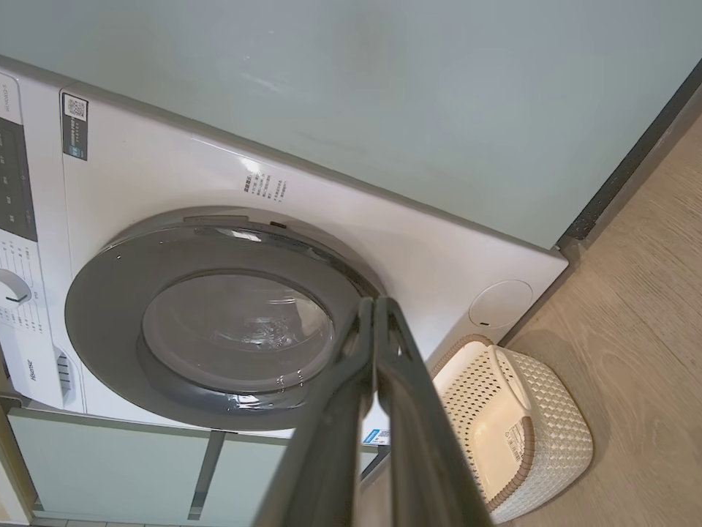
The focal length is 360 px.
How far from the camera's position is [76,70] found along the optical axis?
1.130 ft

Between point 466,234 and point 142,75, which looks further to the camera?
point 466,234

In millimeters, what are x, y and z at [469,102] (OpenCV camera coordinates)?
(130, -177, 386)

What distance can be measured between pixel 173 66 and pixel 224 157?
95mm

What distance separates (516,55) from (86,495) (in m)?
1.23

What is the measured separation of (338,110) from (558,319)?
47.5 centimetres

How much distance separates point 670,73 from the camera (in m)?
0.38

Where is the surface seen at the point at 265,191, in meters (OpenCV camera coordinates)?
(-0.101, -0.085, 0.433)

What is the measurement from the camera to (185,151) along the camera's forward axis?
39.7 centimetres

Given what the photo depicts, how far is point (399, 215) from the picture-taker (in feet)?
1.52

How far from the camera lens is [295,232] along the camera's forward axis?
1.436ft

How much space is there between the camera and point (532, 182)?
45.1 centimetres

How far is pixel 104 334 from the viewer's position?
532mm

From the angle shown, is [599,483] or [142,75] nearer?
[142,75]

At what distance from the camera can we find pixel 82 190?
41.6cm

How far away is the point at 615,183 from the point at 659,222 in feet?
0.26

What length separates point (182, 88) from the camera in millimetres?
360

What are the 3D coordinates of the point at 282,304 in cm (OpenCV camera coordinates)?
(-10.6, 6.4, 56.9)

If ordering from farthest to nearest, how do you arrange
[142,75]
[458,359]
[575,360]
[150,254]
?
[458,359] > [575,360] > [150,254] > [142,75]

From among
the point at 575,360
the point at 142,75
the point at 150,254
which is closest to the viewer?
the point at 142,75

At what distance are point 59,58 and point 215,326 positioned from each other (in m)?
0.40

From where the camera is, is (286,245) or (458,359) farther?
(458,359)

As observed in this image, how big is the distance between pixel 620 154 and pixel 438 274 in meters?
0.29
